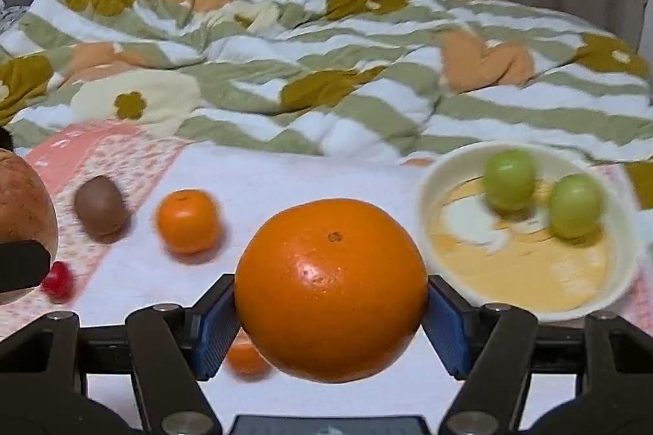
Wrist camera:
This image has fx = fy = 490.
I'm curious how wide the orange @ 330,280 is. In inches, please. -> I'd estimate 2.0 in.
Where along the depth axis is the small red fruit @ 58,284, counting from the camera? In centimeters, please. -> 35.0 cm or so.
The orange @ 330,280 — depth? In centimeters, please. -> It's about 11.3 cm away.
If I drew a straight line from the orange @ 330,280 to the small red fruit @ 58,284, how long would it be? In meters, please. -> It's about 0.332 m.
